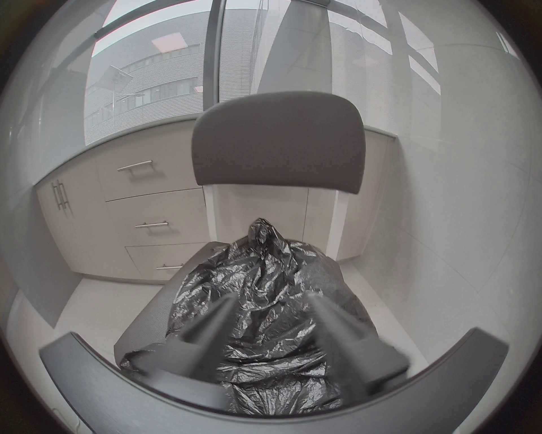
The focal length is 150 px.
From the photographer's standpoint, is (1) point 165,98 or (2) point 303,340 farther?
(1) point 165,98

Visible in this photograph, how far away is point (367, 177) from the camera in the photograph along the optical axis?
1.819 ft

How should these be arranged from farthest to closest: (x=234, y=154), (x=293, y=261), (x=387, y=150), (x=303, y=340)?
(x=387, y=150) > (x=234, y=154) > (x=293, y=261) > (x=303, y=340)

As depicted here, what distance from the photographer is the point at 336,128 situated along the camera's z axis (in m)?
0.234

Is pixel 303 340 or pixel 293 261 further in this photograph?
pixel 293 261

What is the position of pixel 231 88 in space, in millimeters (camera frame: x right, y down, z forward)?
(-231, -758, 676)

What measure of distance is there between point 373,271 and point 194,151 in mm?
968

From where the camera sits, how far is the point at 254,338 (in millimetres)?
150

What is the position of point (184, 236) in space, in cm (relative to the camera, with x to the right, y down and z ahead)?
(-34.2, 7.8, 52.6)

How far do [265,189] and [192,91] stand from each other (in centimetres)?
76.9

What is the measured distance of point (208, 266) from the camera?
26.9 cm

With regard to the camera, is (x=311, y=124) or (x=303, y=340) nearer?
(x=303, y=340)

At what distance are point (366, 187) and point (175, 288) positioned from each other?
29.72 inches

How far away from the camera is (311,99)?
0.741 feet

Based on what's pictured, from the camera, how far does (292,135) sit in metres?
0.257

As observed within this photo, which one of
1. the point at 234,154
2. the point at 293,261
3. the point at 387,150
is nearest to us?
the point at 293,261

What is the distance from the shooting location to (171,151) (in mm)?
384

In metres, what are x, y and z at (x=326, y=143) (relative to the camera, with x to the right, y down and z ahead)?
(0.107, -0.140, 0.249)

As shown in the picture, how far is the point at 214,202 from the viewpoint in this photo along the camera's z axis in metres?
0.388

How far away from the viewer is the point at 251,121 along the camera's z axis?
0.262 m

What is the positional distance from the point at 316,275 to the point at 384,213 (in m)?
0.674

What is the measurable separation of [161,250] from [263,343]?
23.87 inches

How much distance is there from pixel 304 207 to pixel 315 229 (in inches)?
4.92
